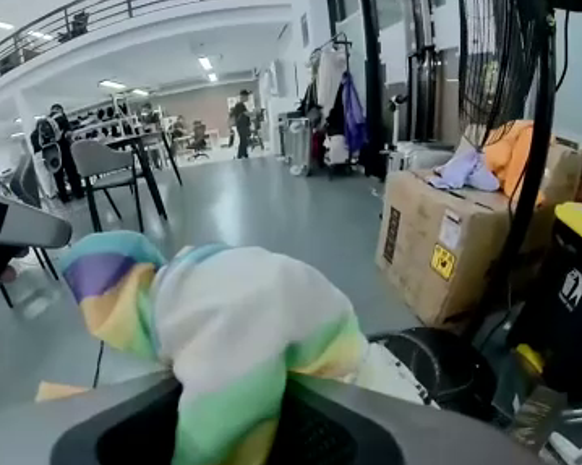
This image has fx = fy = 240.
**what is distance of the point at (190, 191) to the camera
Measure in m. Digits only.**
2.661

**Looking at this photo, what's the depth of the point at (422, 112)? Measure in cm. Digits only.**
187.0

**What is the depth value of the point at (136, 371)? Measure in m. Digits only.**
0.667

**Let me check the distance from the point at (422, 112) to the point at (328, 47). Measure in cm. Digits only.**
138.7

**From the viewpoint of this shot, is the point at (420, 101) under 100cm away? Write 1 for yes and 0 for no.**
0

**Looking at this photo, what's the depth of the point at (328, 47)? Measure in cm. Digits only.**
248.9

